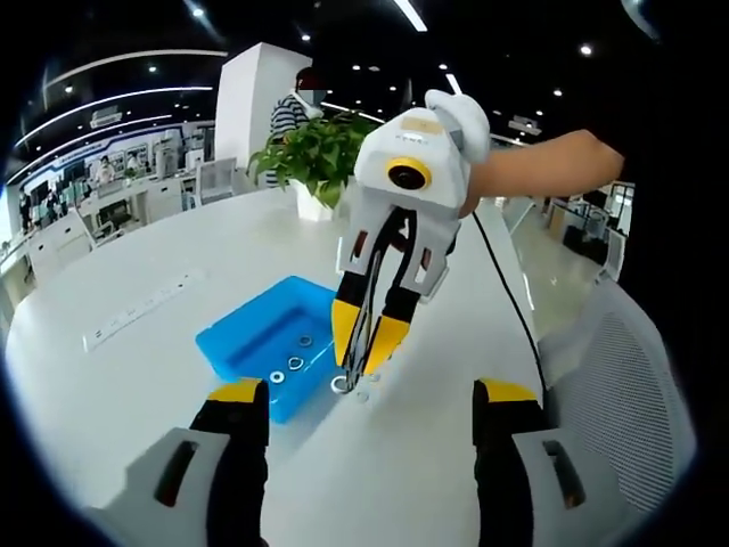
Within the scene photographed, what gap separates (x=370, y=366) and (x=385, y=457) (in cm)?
10.3

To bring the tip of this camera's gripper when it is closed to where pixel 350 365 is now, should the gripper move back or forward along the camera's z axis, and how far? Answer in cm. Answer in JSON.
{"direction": "forward", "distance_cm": 4.9}

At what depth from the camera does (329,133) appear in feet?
1.902

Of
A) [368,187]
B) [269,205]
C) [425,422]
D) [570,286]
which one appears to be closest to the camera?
[368,187]

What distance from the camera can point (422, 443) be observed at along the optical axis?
18.4cm

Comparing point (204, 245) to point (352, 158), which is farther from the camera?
point (352, 158)

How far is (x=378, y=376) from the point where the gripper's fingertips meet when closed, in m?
0.152

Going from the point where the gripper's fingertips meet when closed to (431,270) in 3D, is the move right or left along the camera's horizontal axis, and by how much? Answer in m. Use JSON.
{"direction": "right", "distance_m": 0.039}

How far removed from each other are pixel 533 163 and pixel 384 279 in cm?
32.1

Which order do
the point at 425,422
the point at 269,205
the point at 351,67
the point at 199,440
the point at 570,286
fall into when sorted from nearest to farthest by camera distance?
1. the point at 199,440
2. the point at 425,422
3. the point at 269,205
4. the point at 570,286
5. the point at 351,67

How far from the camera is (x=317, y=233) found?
2.052ft

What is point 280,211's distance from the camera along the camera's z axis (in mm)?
790

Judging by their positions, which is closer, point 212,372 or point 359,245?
point 359,245

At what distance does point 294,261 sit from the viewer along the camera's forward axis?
0.474 metres

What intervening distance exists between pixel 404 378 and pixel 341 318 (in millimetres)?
139

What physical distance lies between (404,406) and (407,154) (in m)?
0.228

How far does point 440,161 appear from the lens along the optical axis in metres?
0.117

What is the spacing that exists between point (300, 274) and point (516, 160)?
38.6 cm

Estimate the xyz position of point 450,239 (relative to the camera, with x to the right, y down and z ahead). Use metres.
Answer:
(0.059, -0.025, 0.168)

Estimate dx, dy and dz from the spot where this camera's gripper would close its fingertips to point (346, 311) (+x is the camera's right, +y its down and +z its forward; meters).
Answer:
(-0.020, -0.033, 0.051)

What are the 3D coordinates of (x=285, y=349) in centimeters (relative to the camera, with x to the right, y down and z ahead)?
(-10.3, 9.1, 27.1)

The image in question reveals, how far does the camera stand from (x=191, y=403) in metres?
0.175

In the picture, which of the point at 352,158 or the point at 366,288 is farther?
the point at 352,158

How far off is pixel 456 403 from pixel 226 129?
3810mm

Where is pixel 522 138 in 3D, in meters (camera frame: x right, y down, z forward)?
(3.741, -3.345, 4.354)

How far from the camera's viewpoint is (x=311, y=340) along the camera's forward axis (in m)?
0.289

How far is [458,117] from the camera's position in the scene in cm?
11.8
